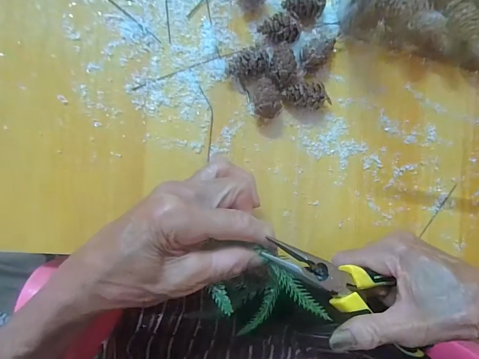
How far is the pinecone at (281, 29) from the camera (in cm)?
27.3
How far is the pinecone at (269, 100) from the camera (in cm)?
27.2
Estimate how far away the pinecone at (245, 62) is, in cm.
27.0
